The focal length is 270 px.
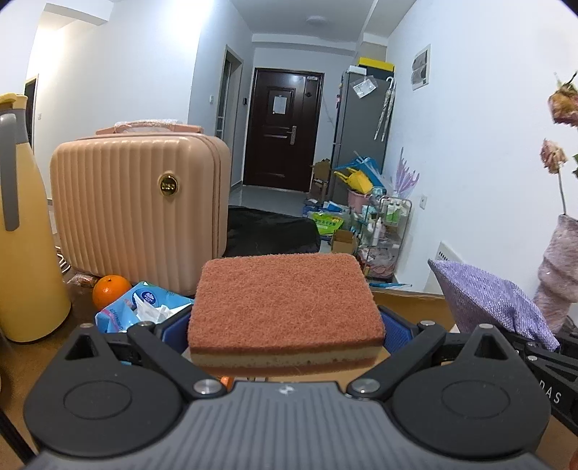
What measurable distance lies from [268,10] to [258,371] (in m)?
3.985

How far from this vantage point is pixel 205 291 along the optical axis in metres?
0.136

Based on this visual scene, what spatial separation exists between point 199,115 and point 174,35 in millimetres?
951

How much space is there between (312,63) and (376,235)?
348.1 centimetres

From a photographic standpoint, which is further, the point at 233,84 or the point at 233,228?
the point at 233,84

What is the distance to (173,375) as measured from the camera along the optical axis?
64 millimetres

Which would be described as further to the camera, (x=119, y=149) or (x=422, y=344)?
(x=119, y=149)

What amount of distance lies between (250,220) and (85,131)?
2.764 metres

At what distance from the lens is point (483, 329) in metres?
0.082

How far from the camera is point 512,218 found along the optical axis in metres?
0.758

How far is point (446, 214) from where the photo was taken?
131.7 cm

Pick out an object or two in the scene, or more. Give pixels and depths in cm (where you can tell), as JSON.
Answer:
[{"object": "blue tissue pack", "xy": [142, 307], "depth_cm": 25.9}, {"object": "yellow flask", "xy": [25, 253]}]

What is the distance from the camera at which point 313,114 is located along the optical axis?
4198 millimetres

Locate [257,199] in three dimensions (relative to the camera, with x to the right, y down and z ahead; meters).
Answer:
(-0.474, -0.661, 4.194)

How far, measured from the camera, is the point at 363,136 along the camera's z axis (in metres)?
2.644

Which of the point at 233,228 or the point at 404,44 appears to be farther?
the point at 404,44

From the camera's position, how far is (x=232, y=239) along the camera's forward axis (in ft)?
3.943

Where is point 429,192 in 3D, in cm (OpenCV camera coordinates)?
(91.2, -31.3, 155.2)
